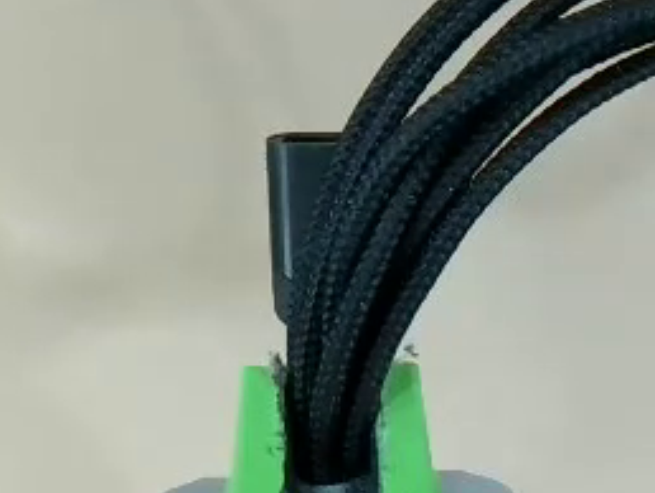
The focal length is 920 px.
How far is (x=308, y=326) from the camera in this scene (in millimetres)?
137

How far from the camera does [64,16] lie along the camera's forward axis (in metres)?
0.327

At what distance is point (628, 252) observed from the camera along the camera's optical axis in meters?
0.337

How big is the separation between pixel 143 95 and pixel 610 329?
0.646 feet

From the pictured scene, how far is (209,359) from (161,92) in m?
0.101

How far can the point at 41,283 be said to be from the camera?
0.341 metres

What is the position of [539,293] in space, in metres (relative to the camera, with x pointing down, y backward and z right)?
(0.018, -0.339, 0.079)

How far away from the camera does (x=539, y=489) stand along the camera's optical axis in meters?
0.350

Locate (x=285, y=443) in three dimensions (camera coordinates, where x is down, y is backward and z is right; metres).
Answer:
(0.029, -0.135, -0.006)

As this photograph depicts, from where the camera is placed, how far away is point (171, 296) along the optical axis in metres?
0.341

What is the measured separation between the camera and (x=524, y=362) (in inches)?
13.49

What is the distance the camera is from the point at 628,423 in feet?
1.134

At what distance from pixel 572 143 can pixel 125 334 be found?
0.182m

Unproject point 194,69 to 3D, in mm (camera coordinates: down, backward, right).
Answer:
(-64, -330, -49)

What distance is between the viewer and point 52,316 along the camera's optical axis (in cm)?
34.2

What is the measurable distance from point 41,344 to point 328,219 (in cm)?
24.2

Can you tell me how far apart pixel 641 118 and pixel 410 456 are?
0.242 m
